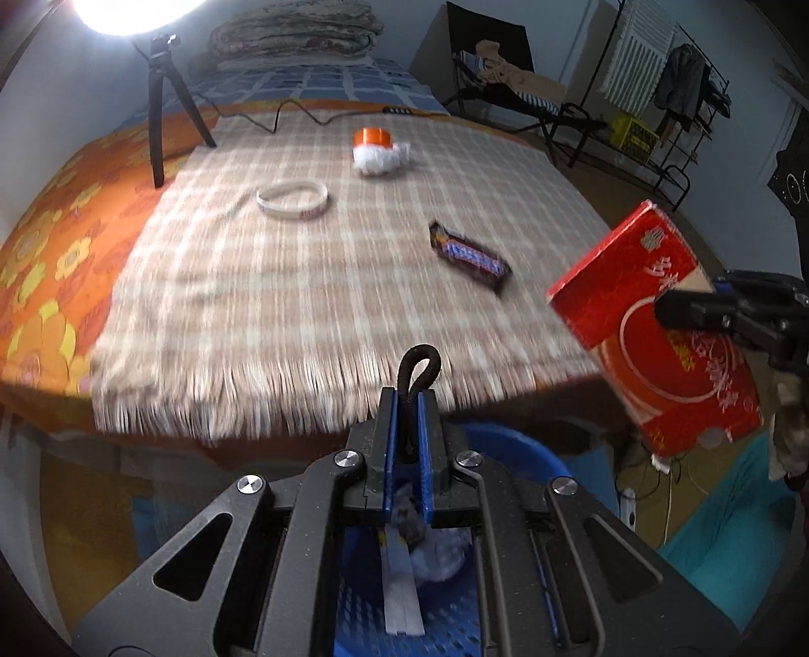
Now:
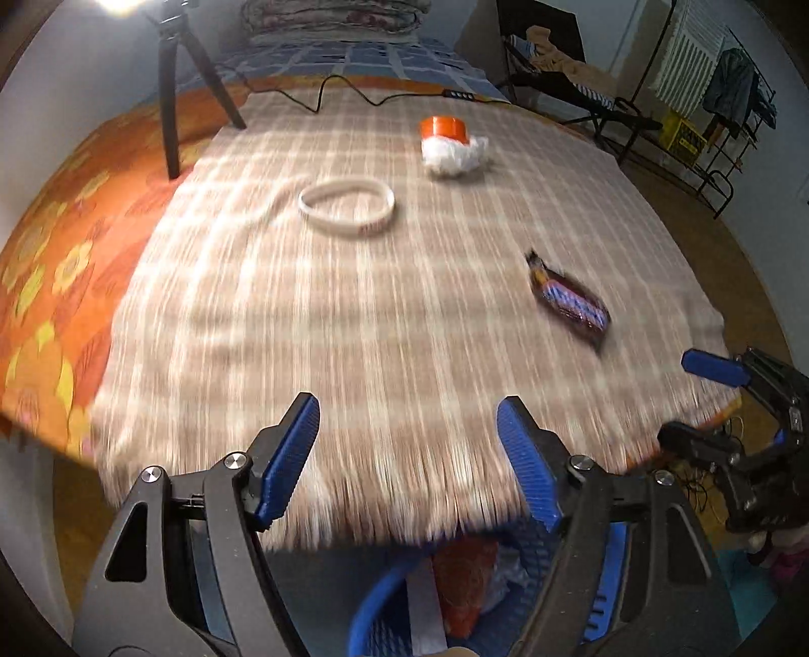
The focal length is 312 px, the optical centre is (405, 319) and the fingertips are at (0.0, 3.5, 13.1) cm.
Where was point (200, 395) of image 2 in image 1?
[181, 328]
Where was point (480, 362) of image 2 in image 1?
[388, 298]
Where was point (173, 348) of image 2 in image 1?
[162, 299]
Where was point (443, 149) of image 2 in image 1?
[369, 154]
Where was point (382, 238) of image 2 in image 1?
[317, 220]
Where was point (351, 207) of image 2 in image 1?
[296, 200]
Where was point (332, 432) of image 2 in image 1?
[274, 345]
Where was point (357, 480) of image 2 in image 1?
[290, 377]
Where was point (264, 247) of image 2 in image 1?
[231, 230]
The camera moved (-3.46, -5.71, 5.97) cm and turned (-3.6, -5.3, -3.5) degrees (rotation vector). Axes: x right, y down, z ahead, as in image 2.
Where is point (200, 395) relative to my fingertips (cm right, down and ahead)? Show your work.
In image 1: (181, 328)
Lens distortion: too large to triangulate
Depth ≈ 14.0 cm
Right of the camera ≈ -11.2 cm
Down from the camera ≈ 4.2 cm
From the fingertips = (right, down, depth) − fingertips = (-11.2, 4.2, 14.0) − (0.0, 3.5, 13.1) = (-11.2, 0.7, 0.9) cm
Would closing now pinch that exact spot? no
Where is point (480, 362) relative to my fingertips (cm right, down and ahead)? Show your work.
In image 1: (388, 298)
Lens distortion: small
With the camera's turn undone = (388, 298) rotated by (3.6, 5.3, 3.5) degrees = (419, 278)
Disparity in y = 278 − 362 = -84 px
Pixels from centre = 278 − 319 = -41 px
Depth = (focal length × move down − pixels from centre × move ahead) / disparity = (312 × (-5.71) − (-41) × 5.97) / (-84) = (-1781.52 − (-244.77)) / (-84) = -1536.75 / (-84) = 18.3 cm
Right of the camera = (x − centre x) × depth / focal length = (480 − 405) × 18.3 / 312 = 4.4 cm
Down from the camera = (y − centre y) × depth / focal length = (362 − 319) × 18.3 / 312 = 2.5 cm
From the fingertips = (right, down, depth) − fingertips = (4.4, 2.5, 18.3) − (0.0, 3.5, 13.1) = (4.4, -1.0, 5.2) cm
Would closing now pinch that exact spot? no
